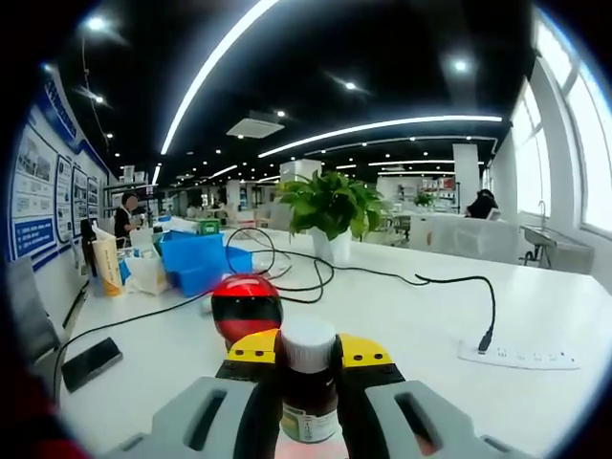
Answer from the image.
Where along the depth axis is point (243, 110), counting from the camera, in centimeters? 311.5 cm.
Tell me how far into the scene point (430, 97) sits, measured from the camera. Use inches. 91.3 in.
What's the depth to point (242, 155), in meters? 4.998 m.
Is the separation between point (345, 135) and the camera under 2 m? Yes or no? No.
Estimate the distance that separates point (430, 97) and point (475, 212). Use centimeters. 209.8 cm.
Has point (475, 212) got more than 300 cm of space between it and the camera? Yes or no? No.
